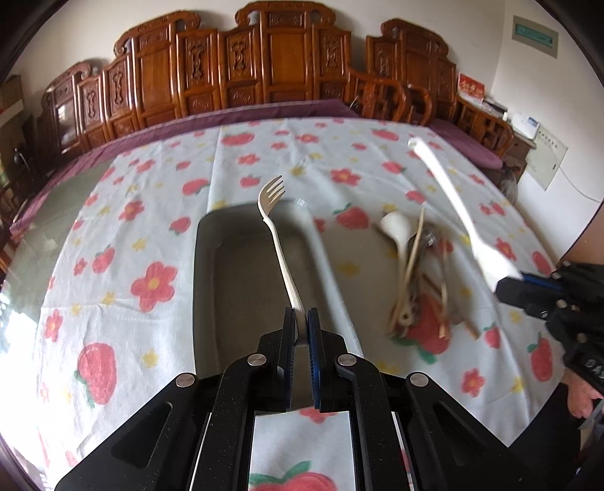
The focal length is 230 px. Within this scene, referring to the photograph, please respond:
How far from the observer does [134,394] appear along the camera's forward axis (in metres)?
0.16

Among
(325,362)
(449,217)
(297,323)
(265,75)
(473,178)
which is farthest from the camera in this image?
(265,75)

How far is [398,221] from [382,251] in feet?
0.14

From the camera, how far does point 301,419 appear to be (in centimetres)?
16.6

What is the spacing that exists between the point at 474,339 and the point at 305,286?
0.22 m

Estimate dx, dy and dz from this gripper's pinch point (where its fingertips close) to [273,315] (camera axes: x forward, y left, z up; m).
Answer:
(0.095, 0.027, -0.024)

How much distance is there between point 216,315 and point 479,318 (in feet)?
1.03

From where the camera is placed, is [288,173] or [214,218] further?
[288,173]

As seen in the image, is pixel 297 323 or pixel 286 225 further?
pixel 286 225

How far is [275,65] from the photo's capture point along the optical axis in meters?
0.88

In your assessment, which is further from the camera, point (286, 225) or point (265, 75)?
point (265, 75)

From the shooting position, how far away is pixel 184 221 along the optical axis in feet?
1.00

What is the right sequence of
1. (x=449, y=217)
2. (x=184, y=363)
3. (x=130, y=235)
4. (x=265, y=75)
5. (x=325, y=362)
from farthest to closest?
(x=265, y=75) > (x=449, y=217) > (x=130, y=235) > (x=184, y=363) > (x=325, y=362)

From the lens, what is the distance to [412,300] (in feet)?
0.79

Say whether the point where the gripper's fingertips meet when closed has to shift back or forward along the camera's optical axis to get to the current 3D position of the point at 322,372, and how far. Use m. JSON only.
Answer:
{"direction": "back", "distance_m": 0.054}

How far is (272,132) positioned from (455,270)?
1.582 ft

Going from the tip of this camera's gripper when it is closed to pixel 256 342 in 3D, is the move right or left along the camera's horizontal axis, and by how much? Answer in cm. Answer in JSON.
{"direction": "left", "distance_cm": 4.2}

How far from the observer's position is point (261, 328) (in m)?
0.22

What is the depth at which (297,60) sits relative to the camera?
87.6 centimetres

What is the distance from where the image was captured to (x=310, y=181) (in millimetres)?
370

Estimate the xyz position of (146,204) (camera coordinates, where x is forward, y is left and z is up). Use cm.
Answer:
(33.2, 27.1, 9.1)

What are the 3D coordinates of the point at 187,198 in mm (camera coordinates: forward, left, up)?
(340, 186, 96)

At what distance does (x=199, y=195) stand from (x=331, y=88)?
1094 millimetres

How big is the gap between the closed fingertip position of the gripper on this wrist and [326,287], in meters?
0.10

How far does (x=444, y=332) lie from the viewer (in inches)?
8.12

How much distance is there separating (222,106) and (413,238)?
1166mm

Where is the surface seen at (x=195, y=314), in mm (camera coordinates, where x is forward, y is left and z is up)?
(170, 85, -47)
